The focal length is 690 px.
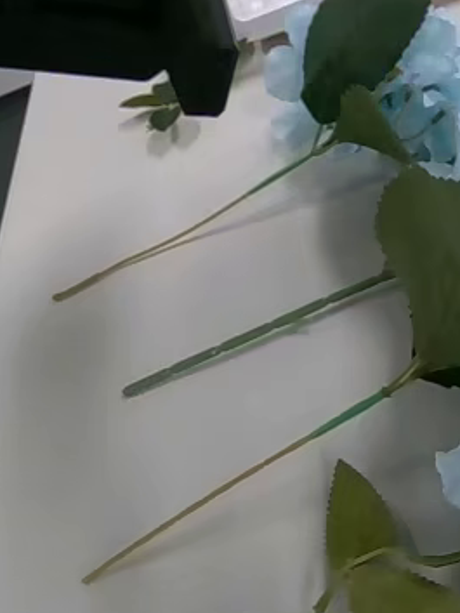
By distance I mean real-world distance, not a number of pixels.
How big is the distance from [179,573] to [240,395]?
0.337 ft

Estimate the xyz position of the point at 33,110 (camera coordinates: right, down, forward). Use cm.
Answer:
(-20.5, -20.5, 70.4)

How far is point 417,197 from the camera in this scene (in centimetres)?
22.9

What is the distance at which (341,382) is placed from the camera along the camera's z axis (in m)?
0.364

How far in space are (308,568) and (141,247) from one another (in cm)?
26.6

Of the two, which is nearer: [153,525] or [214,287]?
[153,525]

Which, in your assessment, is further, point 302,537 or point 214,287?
point 214,287

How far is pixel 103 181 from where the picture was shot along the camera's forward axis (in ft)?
1.863

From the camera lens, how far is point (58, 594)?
1.091 feet

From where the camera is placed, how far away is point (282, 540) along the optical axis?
1.039 feet

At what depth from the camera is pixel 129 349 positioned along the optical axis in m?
0.430

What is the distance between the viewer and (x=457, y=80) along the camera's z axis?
1.234 feet

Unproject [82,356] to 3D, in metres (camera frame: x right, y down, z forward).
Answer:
(-0.097, 0.033, 0.439)

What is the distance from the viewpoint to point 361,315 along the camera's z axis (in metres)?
0.390

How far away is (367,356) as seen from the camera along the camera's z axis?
0.370m

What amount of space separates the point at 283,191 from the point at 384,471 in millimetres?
224

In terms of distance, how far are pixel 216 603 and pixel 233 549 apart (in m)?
0.026

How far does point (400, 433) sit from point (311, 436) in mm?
42

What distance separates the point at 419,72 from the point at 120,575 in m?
0.300

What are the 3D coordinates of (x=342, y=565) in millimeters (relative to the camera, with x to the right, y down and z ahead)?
(47, 108, 286)
